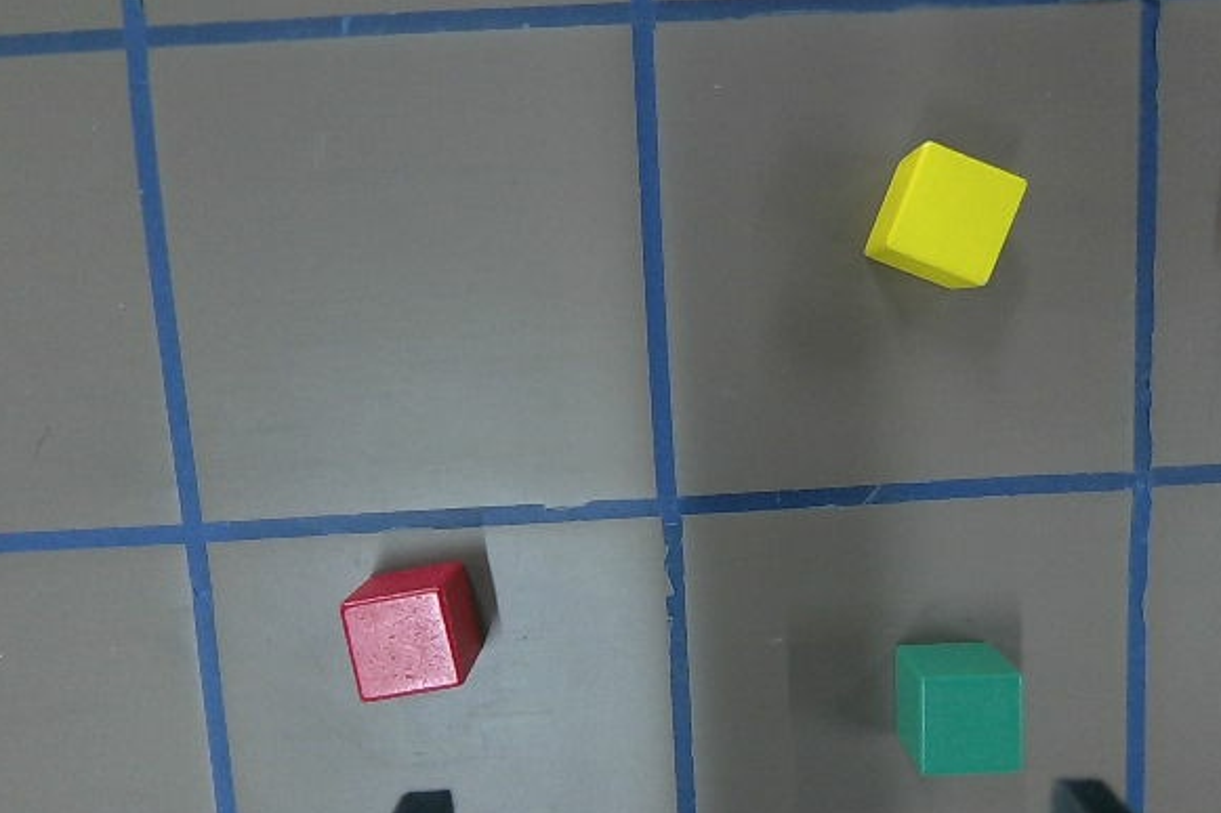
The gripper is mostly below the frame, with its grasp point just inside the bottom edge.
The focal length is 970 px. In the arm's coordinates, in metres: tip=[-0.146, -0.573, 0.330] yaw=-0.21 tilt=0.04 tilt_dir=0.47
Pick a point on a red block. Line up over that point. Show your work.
Red block: at (415, 627)
Where the gripper would land: (678, 513)
Offset right in the picture: about -0.124 m
Offset up in the picture: about -0.043 m
Picture right, in the arm's axes = (cos(yaw), sin(yaw)) = (cos(-0.21), sin(-0.21)) = (0.978, -0.208)
Picture up, in the arm's axes = (-sin(yaw), cos(yaw)) = (0.208, 0.978)
Move = offset right * picture right + offset up * picture up = -0.124 * (0.978, -0.208) + (-0.043) * (0.208, 0.978) = (-0.130, -0.016) m
New position = tip + move = (-0.146, -0.573) + (-0.130, -0.016) = (-0.276, -0.589) m
Distance to move = sqrt((-0.130)^2 + (-0.016)^2) = 0.131 m
Lined up before moving (within 0.02 m)? 0.131 >= 0.02, so no
